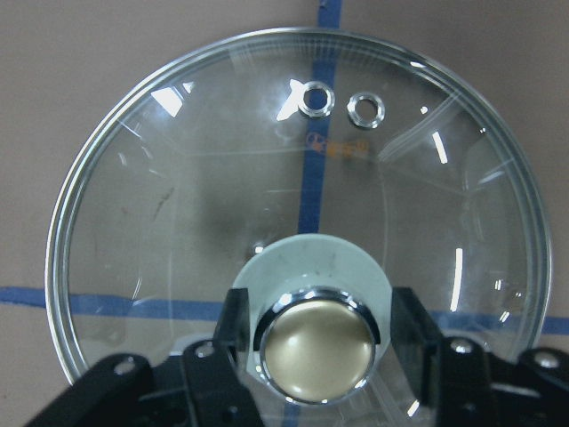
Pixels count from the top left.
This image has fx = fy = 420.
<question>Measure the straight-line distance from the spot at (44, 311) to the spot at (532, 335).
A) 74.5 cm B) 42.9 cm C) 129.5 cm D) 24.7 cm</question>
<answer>D</answer>
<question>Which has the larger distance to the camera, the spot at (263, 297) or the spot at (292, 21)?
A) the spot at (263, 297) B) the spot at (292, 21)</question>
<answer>B</answer>
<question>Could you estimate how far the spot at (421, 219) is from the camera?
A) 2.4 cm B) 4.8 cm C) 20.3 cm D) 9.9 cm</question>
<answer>C</answer>
